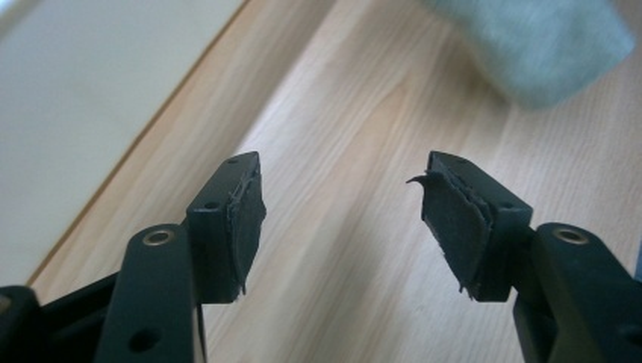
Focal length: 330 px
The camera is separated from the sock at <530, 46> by 12.4cm.
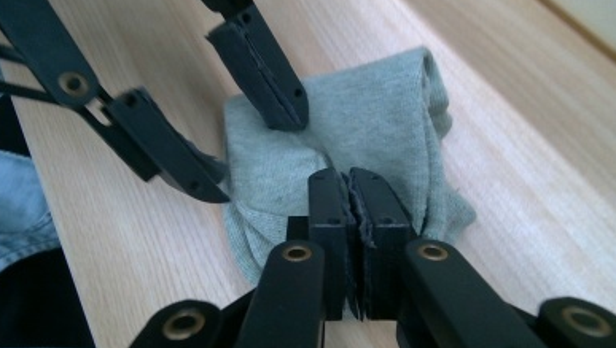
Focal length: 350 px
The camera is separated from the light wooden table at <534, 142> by 12.6cm.
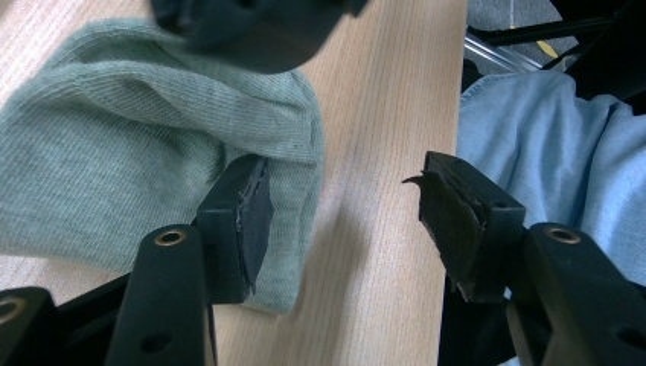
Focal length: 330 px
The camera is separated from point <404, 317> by 12.3cm.
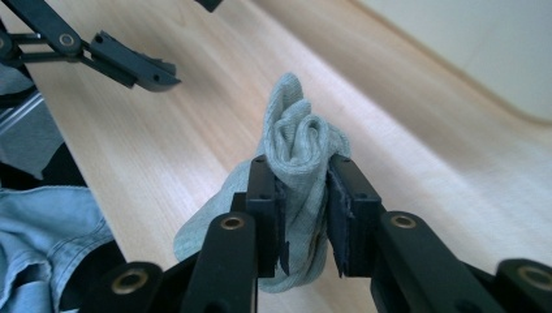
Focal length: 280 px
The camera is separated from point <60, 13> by 25.5cm.
